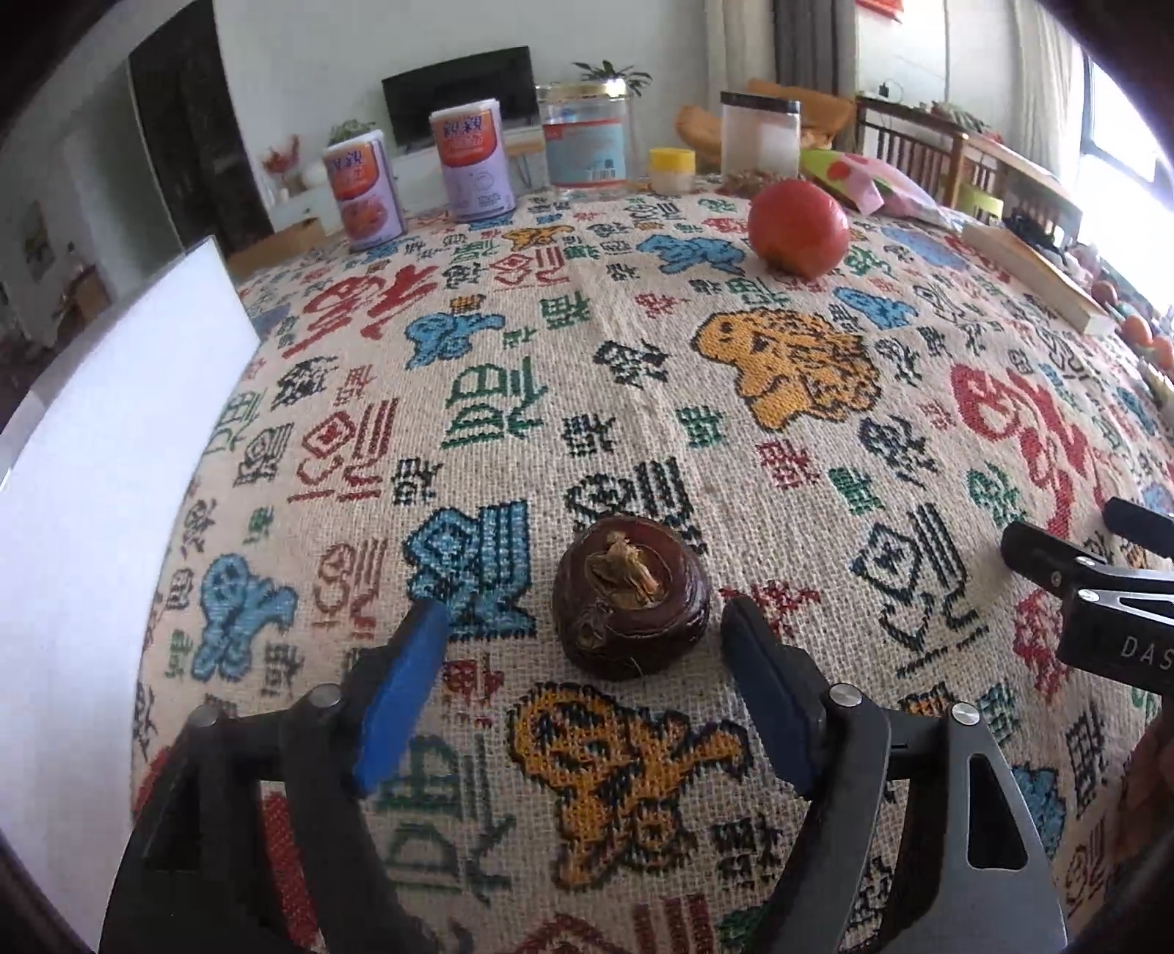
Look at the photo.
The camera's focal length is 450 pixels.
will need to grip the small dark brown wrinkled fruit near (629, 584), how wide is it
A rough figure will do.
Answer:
0.04m
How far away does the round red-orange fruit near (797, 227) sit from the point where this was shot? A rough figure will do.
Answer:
0.21m
